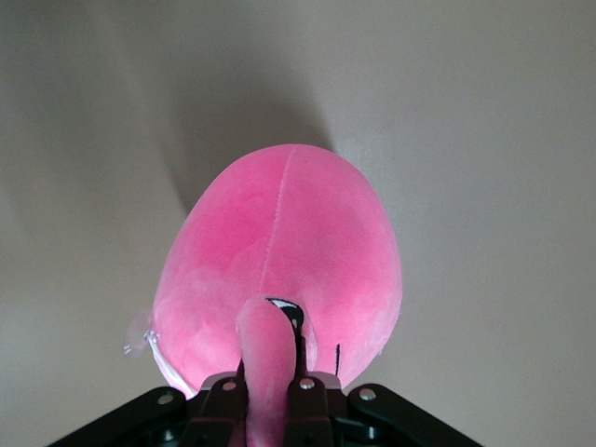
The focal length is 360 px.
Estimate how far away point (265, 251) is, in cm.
16.6
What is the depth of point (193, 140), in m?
0.374
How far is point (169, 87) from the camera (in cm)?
36.1
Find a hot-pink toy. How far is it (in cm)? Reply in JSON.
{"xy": [291, 228], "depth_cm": 17.5}
